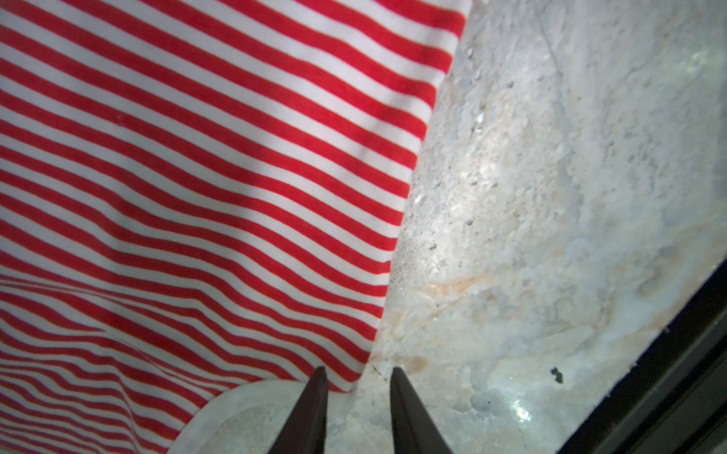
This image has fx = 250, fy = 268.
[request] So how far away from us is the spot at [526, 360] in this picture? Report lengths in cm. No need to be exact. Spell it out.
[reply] Twelve centimetres.
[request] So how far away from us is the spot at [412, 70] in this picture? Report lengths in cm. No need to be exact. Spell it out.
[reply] Eight centimetres.
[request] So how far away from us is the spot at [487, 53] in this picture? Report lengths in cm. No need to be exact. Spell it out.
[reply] Eight centimetres.
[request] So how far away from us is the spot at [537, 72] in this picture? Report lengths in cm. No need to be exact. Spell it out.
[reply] Eight centimetres.
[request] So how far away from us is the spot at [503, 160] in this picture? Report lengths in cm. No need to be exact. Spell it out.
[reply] Nine centimetres.
